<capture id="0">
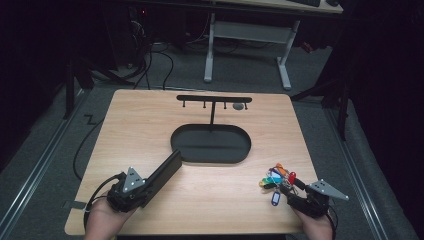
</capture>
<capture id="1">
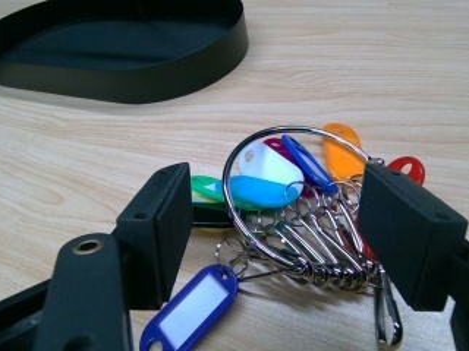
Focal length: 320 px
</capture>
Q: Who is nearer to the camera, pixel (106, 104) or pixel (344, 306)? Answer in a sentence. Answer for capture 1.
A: Comparing pixel (106, 104) with pixel (344, 306), the nearer to the camera is pixel (344, 306).
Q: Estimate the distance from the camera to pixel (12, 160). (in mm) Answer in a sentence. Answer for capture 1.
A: From where the picture was taken, pixel (12, 160) is about 232 millimeters away.
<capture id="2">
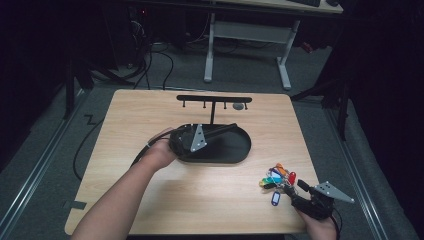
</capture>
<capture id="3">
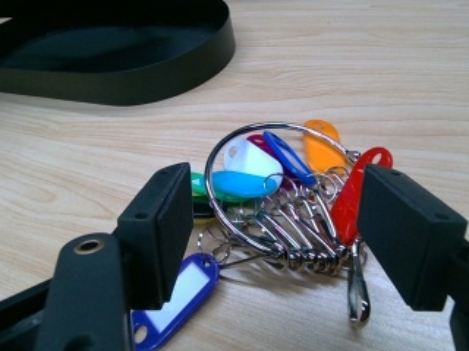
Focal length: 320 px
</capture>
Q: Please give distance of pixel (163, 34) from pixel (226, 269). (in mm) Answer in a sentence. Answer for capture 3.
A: As the crow flies, pixel (163, 34) to pixel (226, 269) is 291 millimeters.
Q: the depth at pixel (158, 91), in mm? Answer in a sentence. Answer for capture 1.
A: From the look of it, pixel (158, 91) is 243 millimeters from the camera.
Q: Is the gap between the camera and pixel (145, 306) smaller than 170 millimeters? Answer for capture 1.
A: yes
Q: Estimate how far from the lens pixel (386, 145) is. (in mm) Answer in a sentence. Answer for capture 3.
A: The photo places pixel (386, 145) at a depth of 179 millimeters.
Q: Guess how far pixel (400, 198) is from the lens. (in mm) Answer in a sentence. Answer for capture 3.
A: Pixel (400, 198) sits 77 millimeters from the camera.
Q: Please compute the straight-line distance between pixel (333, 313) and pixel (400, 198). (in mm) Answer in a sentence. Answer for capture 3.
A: The 3D distance between pixel (333, 313) and pixel (400, 198) comes to 69 millimeters.
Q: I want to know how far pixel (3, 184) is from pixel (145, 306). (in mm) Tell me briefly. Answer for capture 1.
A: Straight-line distance, pixel (3, 184) to pixel (145, 306): 192 millimeters.
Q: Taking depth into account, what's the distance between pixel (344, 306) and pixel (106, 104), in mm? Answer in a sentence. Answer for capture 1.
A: A string stretched from pixel (344, 306) to pixel (106, 104) would measure 228 millimeters.
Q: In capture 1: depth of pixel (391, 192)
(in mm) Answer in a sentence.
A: From where the picture was taken, pixel (391, 192) is about 80 millimeters away.
